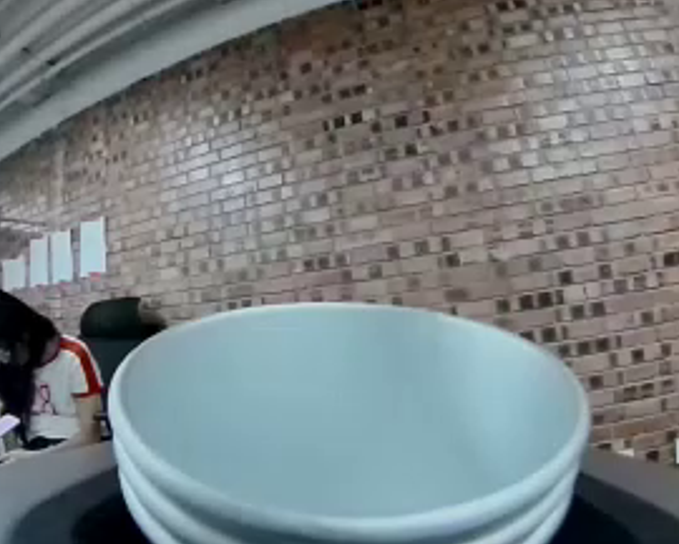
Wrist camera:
**Distance from camera to the point at (421, 134): does it exceed 300cm? Write 1 for yes and 0 for no.**
0

**Distance from camera to the point at (484, 13): does it exceed 46cm? Write 1 for yes and 0 for no.**
1

**Distance from camera to the point at (64, 107): does it exceed 90cm? Write 1 for yes and 0 for no.**
1

**Distance from camera to the point at (396, 177): does it exceed 200cm? Write 1 for yes and 0 for no.**
0

**Distance from camera to the point at (650, 434): does it exceed 40cm? Write 1 for yes and 0 for no.**
1

